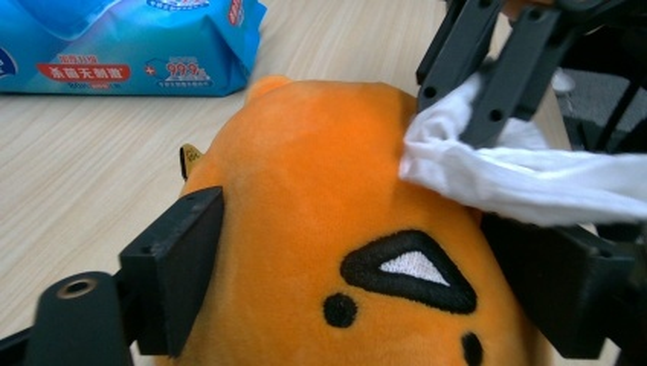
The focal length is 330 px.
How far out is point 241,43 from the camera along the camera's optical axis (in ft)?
0.803

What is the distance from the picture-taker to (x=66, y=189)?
0.636 ft

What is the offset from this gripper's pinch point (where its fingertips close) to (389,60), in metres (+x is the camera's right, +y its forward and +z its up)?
(0.050, 0.184, 0.118)

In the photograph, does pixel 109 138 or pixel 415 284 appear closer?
pixel 415 284

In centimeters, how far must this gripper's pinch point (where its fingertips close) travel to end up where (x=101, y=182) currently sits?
16.6

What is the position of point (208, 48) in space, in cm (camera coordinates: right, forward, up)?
(-7.8, 22.3, 9.2)

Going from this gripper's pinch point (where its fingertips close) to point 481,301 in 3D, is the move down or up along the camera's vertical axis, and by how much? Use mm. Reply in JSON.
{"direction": "down", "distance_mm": 17}

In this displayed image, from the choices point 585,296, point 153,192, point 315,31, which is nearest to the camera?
point 585,296

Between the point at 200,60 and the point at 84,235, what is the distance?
0.433 feet

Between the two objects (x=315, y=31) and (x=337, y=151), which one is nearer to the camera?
(x=337, y=151)

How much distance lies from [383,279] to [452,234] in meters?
0.019

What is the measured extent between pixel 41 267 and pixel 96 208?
1.50 inches

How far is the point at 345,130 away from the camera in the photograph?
81mm

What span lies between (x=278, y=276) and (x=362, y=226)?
0.068 ft

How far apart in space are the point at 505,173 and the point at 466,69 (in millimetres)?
33

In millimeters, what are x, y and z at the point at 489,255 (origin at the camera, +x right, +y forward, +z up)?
(38, 75, -16)

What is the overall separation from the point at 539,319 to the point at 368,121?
0.192 feet

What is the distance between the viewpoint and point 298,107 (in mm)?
88

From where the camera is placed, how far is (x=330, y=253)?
7.0cm

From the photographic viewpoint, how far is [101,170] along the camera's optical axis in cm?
20.4

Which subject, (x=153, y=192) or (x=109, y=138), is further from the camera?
(x=109, y=138)

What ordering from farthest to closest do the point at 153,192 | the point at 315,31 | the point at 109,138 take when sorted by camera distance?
the point at 315,31, the point at 109,138, the point at 153,192

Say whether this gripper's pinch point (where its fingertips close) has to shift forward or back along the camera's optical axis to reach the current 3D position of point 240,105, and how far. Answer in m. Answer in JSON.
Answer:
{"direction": "forward", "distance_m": 0.135}

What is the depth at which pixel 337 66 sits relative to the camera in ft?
0.945

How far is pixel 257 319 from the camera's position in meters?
0.069

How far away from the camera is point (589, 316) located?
0.062 m

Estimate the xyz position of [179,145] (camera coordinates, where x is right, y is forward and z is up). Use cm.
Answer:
(-9.6, 22.0, 2.5)
